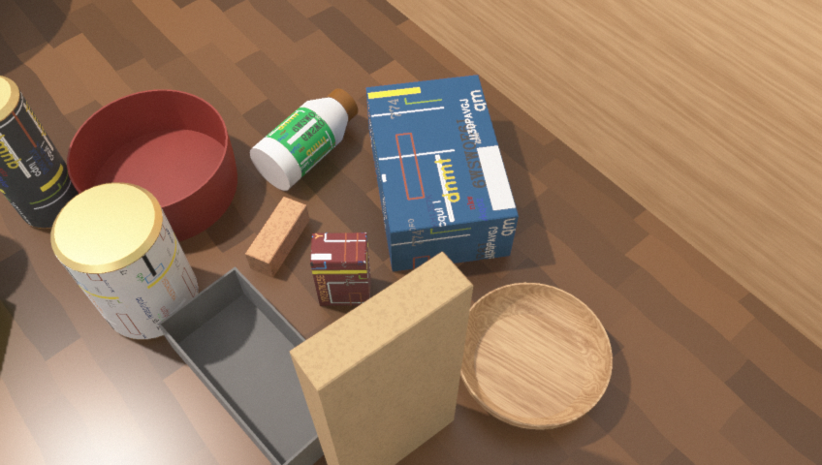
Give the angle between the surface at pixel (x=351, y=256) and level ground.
1 degree

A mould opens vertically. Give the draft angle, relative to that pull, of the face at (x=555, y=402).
90 degrees

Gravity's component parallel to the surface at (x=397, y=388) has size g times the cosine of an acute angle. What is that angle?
0 degrees

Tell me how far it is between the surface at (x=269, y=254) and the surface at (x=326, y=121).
13 centimeters

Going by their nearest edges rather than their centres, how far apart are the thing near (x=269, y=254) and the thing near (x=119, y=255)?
4 centimeters

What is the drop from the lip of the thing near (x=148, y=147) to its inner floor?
5 centimeters

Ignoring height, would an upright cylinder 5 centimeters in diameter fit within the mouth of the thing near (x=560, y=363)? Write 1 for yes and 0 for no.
1

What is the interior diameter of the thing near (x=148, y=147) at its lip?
13 centimeters

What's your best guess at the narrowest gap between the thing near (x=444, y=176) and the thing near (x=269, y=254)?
6 centimeters

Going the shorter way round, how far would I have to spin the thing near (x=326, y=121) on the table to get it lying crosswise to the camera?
52 degrees

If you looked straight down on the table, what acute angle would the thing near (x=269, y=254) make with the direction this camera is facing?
24 degrees

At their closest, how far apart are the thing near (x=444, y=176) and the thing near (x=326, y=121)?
1 centimeter

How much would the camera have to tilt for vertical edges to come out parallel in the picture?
57 degrees

